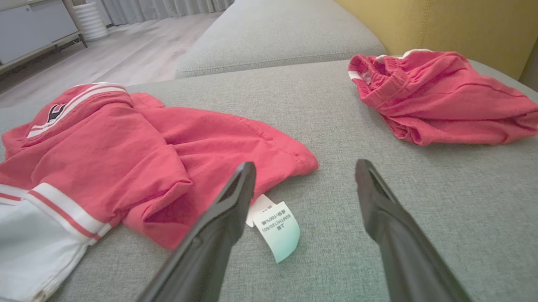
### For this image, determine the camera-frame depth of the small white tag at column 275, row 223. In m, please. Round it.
Approx. 0.16 m

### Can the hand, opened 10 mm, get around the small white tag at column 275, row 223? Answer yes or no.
No

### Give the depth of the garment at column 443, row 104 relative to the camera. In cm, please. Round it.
Approx. 22 cm

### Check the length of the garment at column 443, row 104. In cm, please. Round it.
Approx. 15 cm

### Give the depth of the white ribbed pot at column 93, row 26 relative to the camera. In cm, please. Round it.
Approx. 259 cm

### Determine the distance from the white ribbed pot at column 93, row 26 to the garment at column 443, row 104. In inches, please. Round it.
Approx. 142 in

